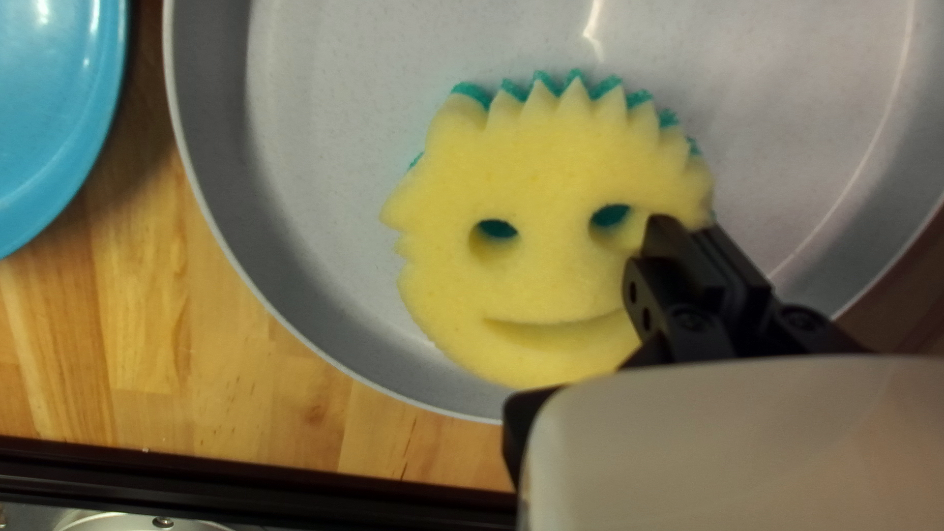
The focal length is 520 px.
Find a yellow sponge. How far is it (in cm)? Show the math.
Location: (551, 177)
Opposite edges: (457, 363), (622, 86)
Span in the image = √((622 - 457)² + (363 - 86)²) = 322 px
True span ≈ 9.9 cm
Depth = focal length × true span / span in the image = 520 × 9.9 / 322 = 16.0 cm
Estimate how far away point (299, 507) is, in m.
0.258
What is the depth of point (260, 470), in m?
0.264
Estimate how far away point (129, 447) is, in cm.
25.5
